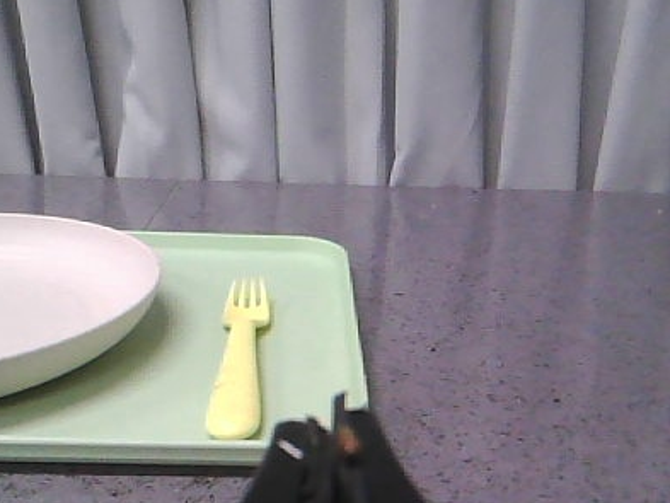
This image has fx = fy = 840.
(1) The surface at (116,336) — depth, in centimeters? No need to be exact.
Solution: Around 37 centimeters.
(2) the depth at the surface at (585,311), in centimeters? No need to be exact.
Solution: Depth: 48 centimeters.
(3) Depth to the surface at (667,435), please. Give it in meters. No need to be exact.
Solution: About 0.35 meters from the camera.
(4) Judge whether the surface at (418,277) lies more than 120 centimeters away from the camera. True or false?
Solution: false
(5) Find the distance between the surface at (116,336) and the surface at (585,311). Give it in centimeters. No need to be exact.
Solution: 26 centimeters
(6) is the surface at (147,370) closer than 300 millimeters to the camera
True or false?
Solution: false
